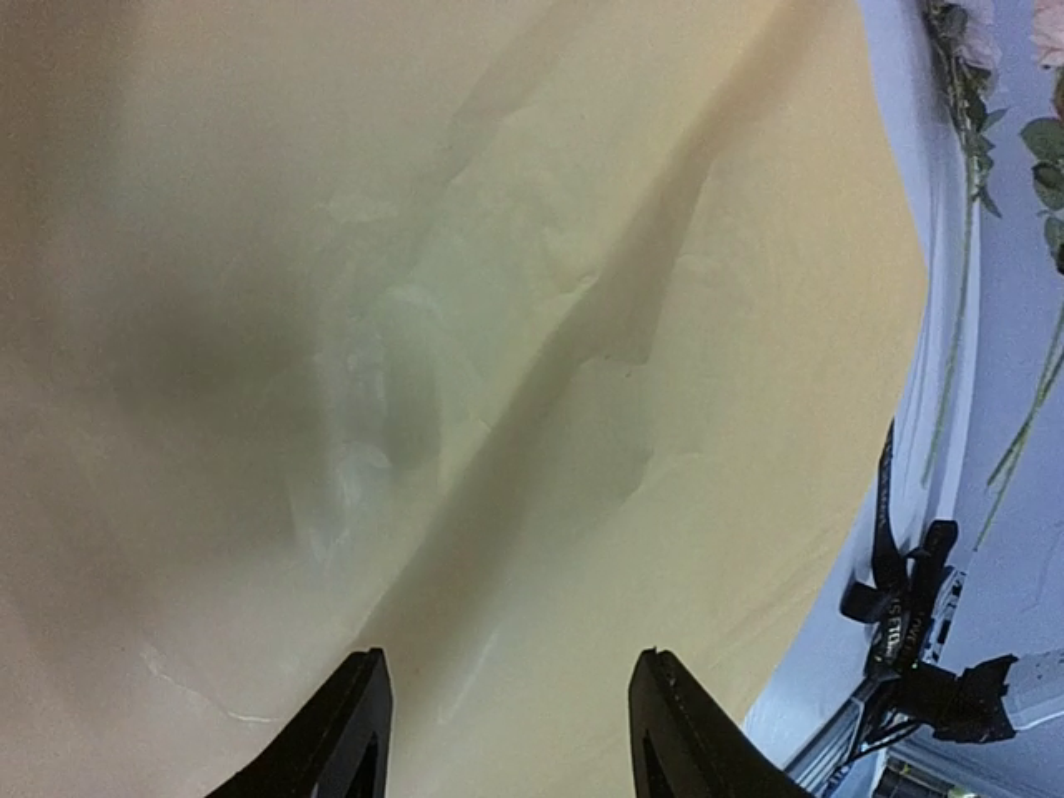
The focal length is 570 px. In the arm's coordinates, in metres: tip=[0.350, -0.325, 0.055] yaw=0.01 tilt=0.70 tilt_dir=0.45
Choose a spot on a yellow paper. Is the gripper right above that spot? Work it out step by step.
Yellow paper: at (499, 333)
Spot straight below the gripper: (399, 573)
Offset right in the picture ≈ 0.030 m
Offset up in the picture ≈ 0.057 m
Picture right, in the arm's axes = (cos(yaw), sin(yaw)) = (cos(0.01), sin(0.01)) = (1.000, 0.010)
Picture up, in the arm's axes = (-sin(yaw), cos(yaw)) = (-0.010, 1.000)
Move = offset right × picture right + offset up × picture up = 0.030 × (1.000, 0.010) + 0.057 × (-0.010, 1.000) = (0.029, 0.057) m
Goal = tip + move = (0.350, -0.325) + (0.029, 0.057) = (0.379, -0.268) m
Length of the move = √(0.029² + 0.057²) = 0.064 m
Lined up (within 0.02 m)? 0.064 ≥ 0.02, so no
